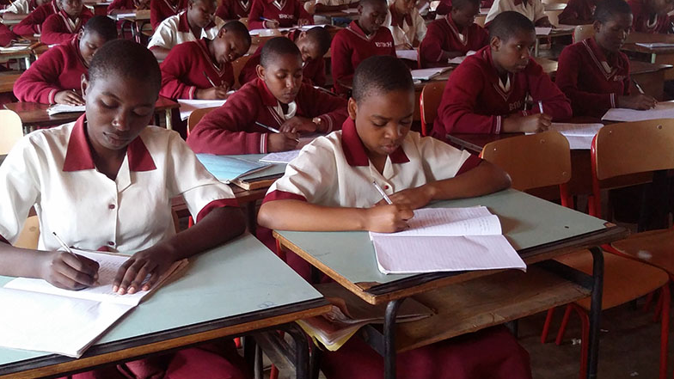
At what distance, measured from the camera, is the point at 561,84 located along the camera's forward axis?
3364mm

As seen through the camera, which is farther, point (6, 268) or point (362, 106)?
point (362, 106)

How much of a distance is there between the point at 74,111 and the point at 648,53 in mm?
3612

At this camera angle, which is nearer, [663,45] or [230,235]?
[230,235]

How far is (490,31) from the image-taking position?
9.84ft

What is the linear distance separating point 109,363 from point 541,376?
1567 mm

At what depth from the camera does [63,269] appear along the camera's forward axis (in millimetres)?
1300

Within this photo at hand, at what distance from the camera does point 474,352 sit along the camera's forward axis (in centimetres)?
166

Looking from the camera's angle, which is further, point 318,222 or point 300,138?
point 300,138

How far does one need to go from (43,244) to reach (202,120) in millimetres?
1006

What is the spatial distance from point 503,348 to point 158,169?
88cm

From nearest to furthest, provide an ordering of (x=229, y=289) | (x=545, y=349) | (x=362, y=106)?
(x=229, y=289) < (x=362, y=106) < (x=545, y=349)

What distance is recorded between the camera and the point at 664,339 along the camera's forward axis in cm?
216

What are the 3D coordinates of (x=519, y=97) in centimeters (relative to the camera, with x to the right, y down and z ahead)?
(76, -38, 306)

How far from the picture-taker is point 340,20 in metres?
7.84

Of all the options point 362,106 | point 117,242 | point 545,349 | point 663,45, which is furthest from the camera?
point 663,45

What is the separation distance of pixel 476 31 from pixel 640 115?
2.07 meters

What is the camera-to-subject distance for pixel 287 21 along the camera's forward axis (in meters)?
7.07

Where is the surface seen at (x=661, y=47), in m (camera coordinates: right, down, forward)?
(2.07, -0.91, 4.74)

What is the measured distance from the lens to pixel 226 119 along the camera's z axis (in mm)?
2552

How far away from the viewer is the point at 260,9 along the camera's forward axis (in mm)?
7160

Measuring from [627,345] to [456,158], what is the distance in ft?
3.42

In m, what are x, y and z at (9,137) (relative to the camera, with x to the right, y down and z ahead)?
(-1.22, -0.19, 2.65)
